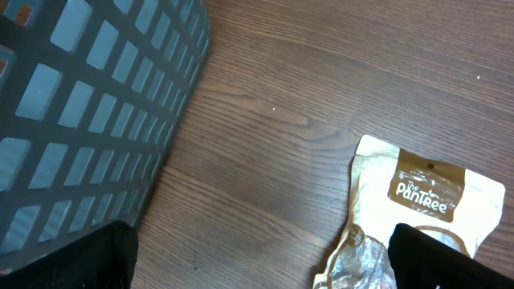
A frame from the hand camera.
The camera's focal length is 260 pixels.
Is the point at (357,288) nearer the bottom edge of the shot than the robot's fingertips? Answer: yes
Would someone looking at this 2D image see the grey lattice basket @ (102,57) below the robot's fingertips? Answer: no
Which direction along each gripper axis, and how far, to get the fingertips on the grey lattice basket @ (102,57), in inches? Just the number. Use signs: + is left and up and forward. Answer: (4, 2, 3)
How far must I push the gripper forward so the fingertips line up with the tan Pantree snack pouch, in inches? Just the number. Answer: 6
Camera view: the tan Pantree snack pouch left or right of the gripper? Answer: right
